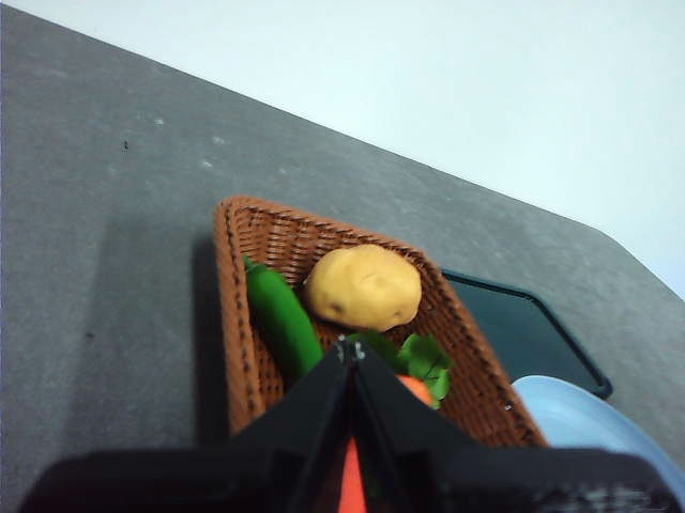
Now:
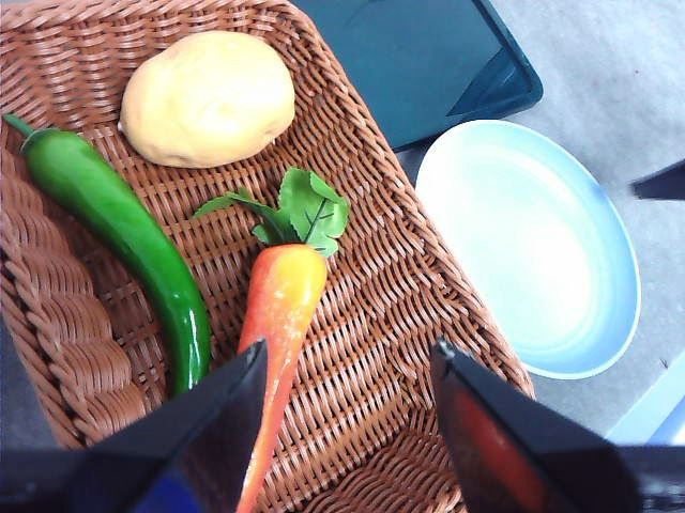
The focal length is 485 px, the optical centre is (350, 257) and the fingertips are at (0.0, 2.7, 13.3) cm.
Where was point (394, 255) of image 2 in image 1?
[487, 428]
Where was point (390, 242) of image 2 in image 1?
[484, 417]
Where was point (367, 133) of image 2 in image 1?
[471, 332]
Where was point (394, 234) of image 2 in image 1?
[488, 409]
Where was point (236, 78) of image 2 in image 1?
[390, 268]
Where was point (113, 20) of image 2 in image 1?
[321, 228]
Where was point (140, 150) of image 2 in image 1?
[313, 298]
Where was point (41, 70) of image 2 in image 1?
[269, 241]
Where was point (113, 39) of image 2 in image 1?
[316, 239]
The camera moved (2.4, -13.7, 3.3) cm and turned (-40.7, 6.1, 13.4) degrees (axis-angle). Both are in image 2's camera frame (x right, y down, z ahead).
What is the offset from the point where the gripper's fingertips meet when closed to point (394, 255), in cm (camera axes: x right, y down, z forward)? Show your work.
In image 1: (487, 428)
Lens distortion: small
With the camera's turn undone = (487, 428) rotated by (40.7, -6.1, -13.4) degrees = (428, 39)
Shift in y = 39 - 255 = -216 px
Pixels from centre = 39 - 257 = -218 px
Depth = (focal length · move down - pixels from centre · move ahead) / shift = (485 · (-13.7) - (-218) · 3.3) / (-216) = (-6644.5 - (-719.4)) / (-216) = -5925.1 / (-216) = 27.4 cm
Right of the camera = (x - centre x) · depth / focal length = (394 - 350) · 27.4 / 485 = 2.5 cm
Down from the camera = (y - centre y) · depth / focal length = (255 - 257) · 27.4 / 485 = -0.1 cm
From the fingertips = (right, down, depth) - fingertips = (2.5, -0.1, 27.4) - (0.0, 2.7, 13.3) = (2.5, -2.8, 14.1) cm
Between the fingers? no
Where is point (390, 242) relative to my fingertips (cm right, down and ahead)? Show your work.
In image 1: (484, 417)
Lens distortion: small
With the camera's turn undone = (484, 417) rotated by (40.7, -6.1, -13.4) degrees = (425, 29)
Shift in y = 29 - 242 = -213 px
Pixels from centre = 29 - 257 = -228 px
Depth = (focal length · move down - pixels from centre · move ahead) / shift = (485 · (-13.7) - (-228) · 3.3) / (-213) = (-6644.5 - (-752.4)) / (-213) = -5892.1 / (-213) = 27.7 cm
Right of the camera = (x - centre x) · depth / focal length = (390 - 350) · 27.7 / 485 = 2.3 cm
Down from the camera = (y - centre y) · depth / focal length = (242 - 257) · 27.7 / 485 = -0.9 cm
From the fingertips = (right, down, depth) - fingertips = (2.3, -0.9, 27.7) - (0.0, 2.7, 13.3) = (2.3, -3.6, 14.4) cm
Between the fingers? no
